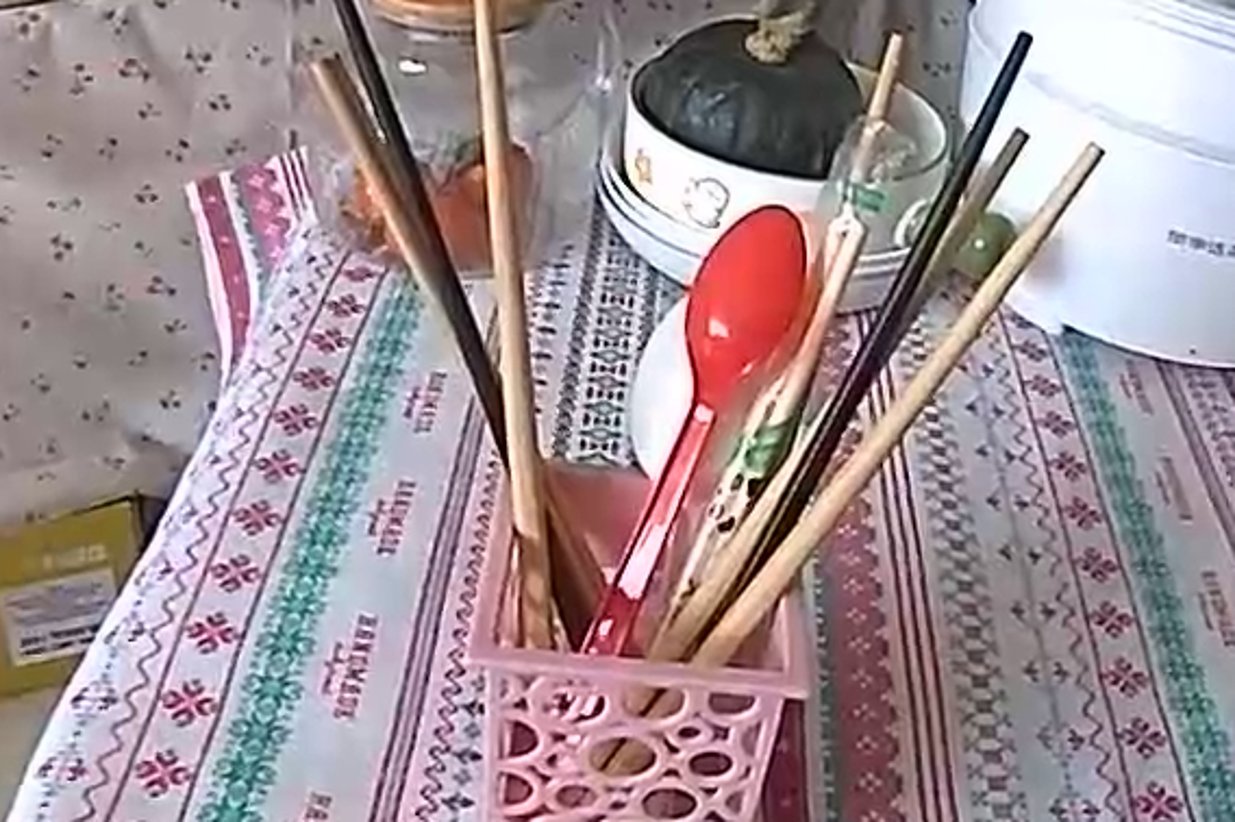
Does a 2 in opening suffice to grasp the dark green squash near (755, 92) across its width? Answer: no
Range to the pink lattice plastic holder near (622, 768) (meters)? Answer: 0.313 m
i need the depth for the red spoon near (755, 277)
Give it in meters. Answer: 0.310 m
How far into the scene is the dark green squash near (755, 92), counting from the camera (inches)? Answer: 21.6 in
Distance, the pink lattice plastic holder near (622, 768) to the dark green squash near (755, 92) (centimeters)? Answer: 34.0 cm
